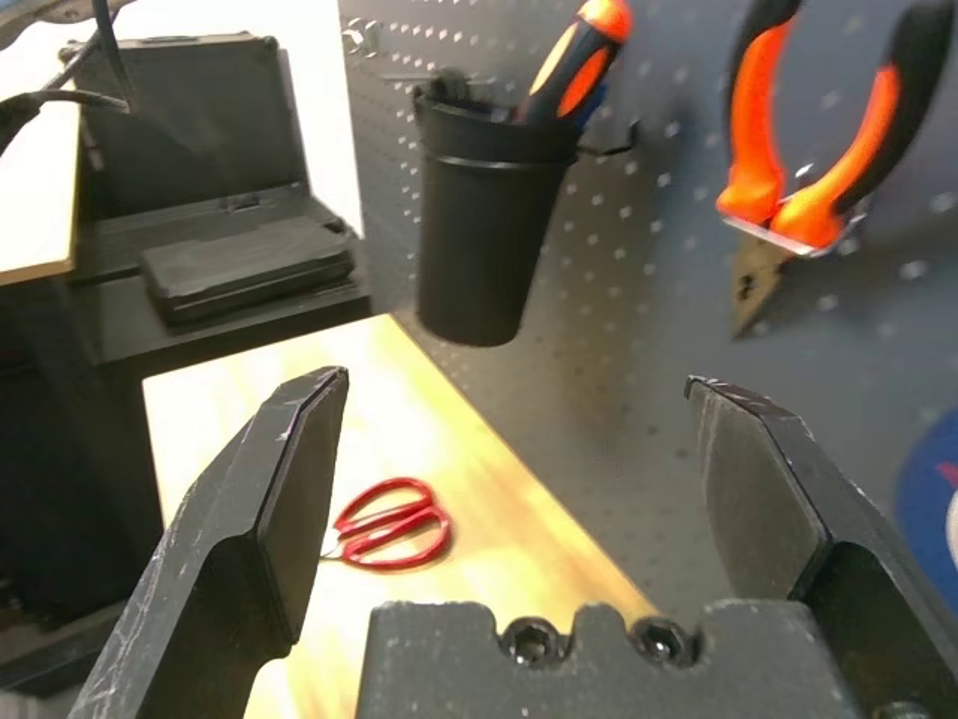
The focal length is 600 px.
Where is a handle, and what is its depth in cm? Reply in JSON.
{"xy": [577, 66], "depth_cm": 25.9}
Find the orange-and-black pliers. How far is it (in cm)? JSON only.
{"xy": [806, 217], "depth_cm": 20.1}
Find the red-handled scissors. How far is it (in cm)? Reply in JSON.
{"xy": [374, 531], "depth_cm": 47.0}
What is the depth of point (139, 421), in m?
0.909
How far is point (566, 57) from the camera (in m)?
0.259
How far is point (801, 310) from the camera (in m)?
0.250
